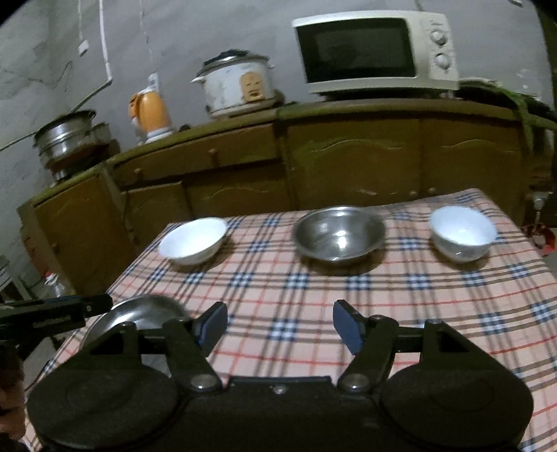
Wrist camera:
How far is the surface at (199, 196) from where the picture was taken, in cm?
87.2
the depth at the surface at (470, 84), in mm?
547
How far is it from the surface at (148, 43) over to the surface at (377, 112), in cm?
134.0
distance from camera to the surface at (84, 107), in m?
1.298
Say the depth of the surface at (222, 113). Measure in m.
0.827
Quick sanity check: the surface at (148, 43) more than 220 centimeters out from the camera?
nope
